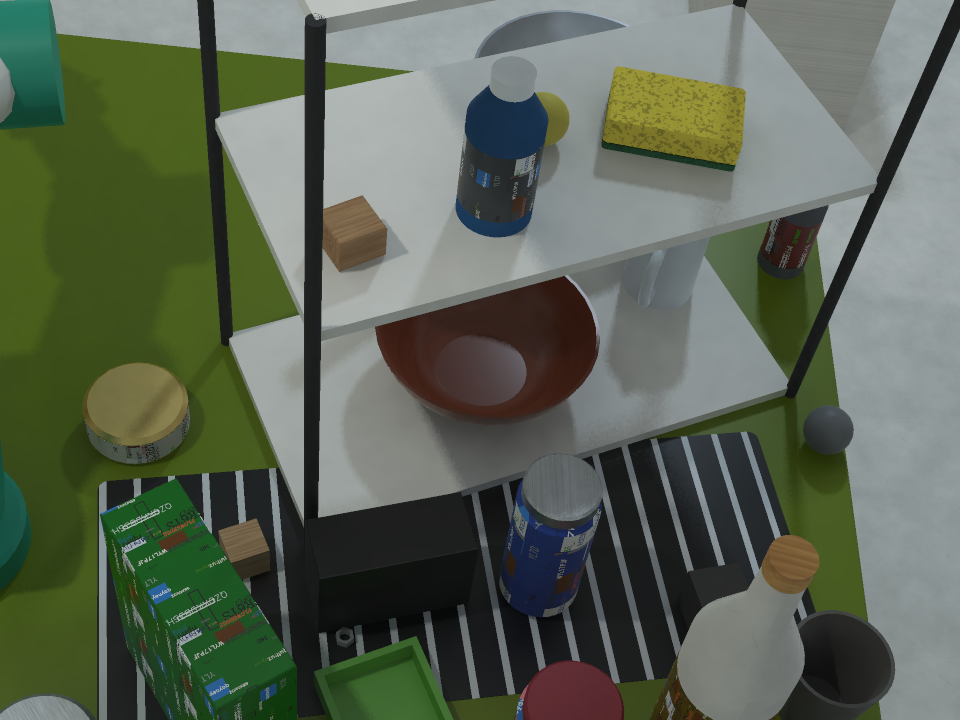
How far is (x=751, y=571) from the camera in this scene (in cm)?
118.7

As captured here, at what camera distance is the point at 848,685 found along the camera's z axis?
1.109 m

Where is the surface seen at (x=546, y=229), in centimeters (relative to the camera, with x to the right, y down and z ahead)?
(4.7, -9.3, 103.2)

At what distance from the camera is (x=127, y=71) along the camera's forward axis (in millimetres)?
1485

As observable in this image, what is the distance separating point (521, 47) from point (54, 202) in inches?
18.86

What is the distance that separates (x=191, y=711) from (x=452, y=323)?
463 millimetres

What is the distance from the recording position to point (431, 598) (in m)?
1.120

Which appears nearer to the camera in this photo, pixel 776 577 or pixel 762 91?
pixel 776 577

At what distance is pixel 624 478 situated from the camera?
1232 mm

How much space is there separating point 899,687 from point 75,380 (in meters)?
1.122

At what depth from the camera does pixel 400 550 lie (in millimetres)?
1070

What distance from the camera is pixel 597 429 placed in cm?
124.8

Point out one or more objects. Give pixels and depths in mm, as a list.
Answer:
- jar [550, 534]: 1041 mm
- nut [342, 632]: 1114 mm

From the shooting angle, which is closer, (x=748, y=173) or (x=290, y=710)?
(x=290, y=710)

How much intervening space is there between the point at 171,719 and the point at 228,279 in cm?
36.7

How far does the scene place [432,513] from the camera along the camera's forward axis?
3.583 ft

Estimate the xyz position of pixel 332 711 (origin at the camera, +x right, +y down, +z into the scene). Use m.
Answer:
(-0.107, 0.256, 1.055)

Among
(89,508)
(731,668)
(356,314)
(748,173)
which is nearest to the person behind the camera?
(731,668)
